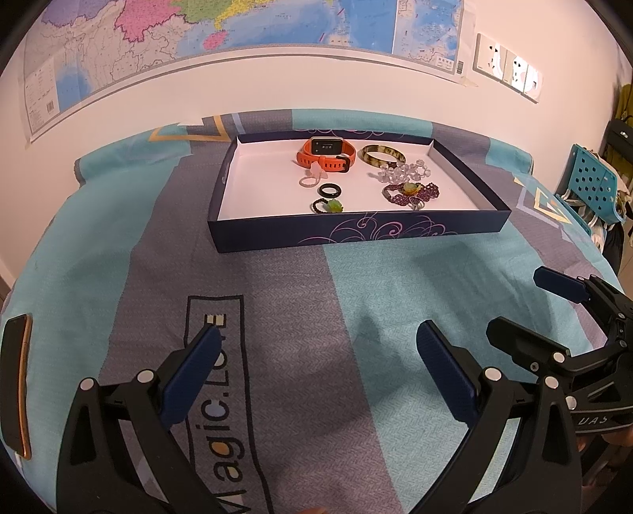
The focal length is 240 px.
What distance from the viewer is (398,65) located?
0.976 feet

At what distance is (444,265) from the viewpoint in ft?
0.610

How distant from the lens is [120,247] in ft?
0.578

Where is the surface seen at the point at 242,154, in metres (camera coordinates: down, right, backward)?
(-0.134, -0.101, -0.295)

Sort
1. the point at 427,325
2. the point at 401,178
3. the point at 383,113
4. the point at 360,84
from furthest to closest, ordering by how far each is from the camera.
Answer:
the point at 383,113
the point at 360,84
the point at 401,178
the point at 427,325

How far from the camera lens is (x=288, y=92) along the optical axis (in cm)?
31.7

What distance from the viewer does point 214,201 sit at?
0.179 m

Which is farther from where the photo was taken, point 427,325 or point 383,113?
point 383,113

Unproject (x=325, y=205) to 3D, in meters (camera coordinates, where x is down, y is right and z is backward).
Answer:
(-0.047, 0.007, -0.225)

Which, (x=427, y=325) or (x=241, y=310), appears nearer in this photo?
(x=427, y=325)

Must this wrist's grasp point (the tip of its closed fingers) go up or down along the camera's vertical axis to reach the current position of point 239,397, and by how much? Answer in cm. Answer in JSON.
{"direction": "down", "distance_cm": 4.2}

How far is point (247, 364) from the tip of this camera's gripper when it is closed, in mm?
49

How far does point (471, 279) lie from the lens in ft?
0.578

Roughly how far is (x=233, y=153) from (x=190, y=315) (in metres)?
0.204

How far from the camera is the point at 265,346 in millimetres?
134

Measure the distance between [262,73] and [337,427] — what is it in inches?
16.59

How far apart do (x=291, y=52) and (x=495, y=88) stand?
1.379ft

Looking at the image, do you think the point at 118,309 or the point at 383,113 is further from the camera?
the point at 383,113

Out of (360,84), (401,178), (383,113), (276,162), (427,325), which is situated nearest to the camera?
(427,325)

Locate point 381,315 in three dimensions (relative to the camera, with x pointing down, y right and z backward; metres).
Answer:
(0.040, 0.042, -0.153)

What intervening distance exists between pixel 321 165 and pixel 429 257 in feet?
0.501

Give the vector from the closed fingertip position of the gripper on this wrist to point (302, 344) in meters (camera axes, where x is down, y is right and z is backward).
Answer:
(0.018, -0.009, -0.006)

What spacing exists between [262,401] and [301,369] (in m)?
0.029

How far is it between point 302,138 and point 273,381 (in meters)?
0.289

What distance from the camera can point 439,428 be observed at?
100 mm

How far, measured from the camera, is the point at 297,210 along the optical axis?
0.716 feet

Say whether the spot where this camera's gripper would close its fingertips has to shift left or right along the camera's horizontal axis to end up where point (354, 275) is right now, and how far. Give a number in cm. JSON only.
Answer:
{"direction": "right", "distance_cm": 2.7}
